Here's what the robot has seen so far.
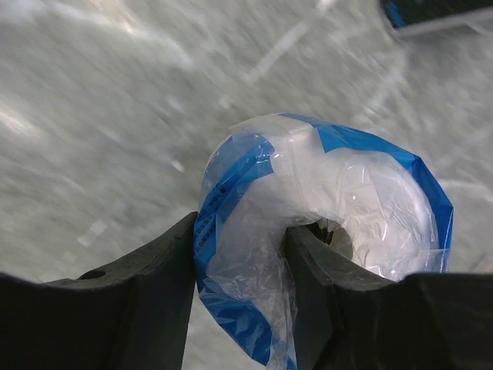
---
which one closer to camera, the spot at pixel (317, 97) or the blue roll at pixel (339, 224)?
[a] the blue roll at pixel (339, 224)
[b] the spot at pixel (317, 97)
[a]

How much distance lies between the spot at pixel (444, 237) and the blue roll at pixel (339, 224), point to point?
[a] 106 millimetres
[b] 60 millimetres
[b]

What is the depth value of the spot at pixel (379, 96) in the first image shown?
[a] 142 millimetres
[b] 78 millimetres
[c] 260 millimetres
[c]

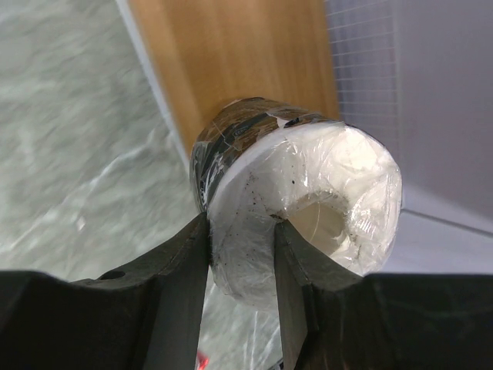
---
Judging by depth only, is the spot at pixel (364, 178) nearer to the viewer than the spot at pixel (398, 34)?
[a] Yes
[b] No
[a]

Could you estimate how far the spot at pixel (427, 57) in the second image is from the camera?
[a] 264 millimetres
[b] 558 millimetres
[a]

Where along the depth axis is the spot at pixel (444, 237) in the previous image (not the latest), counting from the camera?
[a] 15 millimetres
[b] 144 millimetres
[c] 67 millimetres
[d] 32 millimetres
[b]

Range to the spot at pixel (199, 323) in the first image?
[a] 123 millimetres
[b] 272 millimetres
[b]

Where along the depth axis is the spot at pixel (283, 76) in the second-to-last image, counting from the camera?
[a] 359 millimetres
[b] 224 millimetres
[b]

